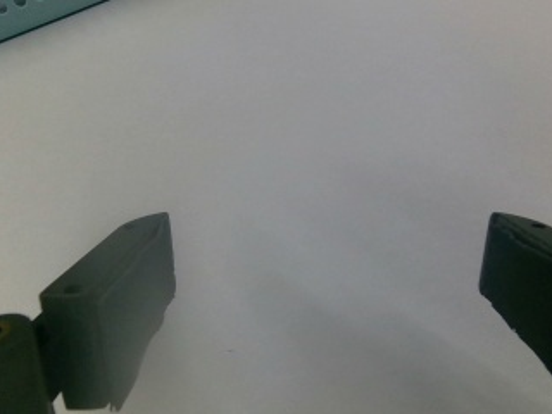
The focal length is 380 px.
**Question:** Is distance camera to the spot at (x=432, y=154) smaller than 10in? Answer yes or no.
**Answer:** yes

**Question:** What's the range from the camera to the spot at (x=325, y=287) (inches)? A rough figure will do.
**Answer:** The spot at (x=325, y=287) lies at roughly 6in from the camera.

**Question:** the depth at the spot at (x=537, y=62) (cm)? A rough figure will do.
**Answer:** The spot at (x=537, y=62) sits 21cm from the camera.

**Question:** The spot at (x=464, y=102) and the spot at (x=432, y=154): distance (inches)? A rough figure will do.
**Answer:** The segment joining the spot at (x=464, y=102) and the spot at (x=432, y=154) has a length of 2in.

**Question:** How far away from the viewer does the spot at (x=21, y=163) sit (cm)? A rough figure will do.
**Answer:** Relative to the camera, the spot at (x=21, y=163) sits at a depth of 22cm.

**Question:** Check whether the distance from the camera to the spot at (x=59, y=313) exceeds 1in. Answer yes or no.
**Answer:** yes

